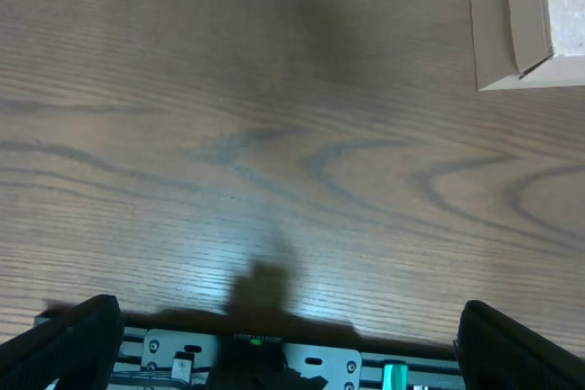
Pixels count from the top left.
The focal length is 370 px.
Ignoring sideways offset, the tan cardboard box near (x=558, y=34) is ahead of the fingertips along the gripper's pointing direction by 22 cm.
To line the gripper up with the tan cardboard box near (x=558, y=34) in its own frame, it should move 20 cm to the right and 6 cm up.
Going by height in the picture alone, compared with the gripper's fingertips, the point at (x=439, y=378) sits lower.
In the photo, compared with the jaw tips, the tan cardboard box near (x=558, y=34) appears higher.
